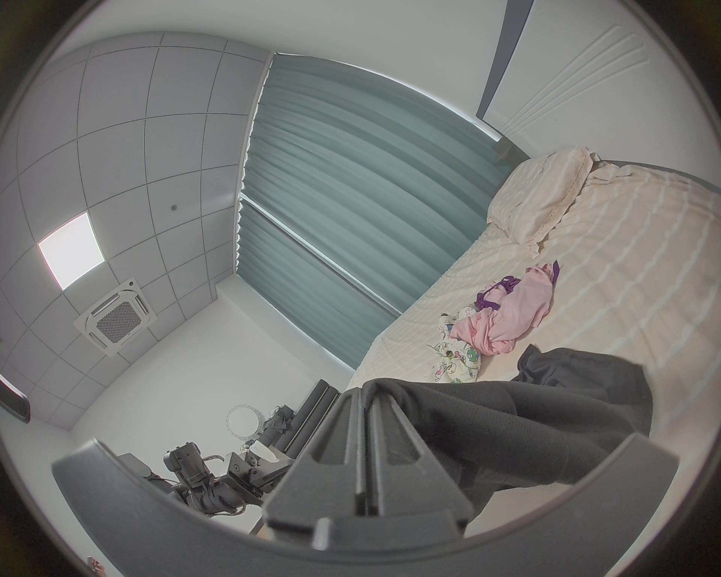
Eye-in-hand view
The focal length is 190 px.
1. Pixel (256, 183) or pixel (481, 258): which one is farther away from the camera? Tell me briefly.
Pixel (256, 183), by depth.
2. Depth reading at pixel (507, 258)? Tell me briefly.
0.62 m or so.
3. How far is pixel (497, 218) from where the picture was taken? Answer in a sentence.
The camera is 0.81 m from pixel (497, 218).
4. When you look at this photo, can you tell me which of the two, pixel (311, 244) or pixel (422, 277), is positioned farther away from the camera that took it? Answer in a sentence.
I think pixel (311, 244).
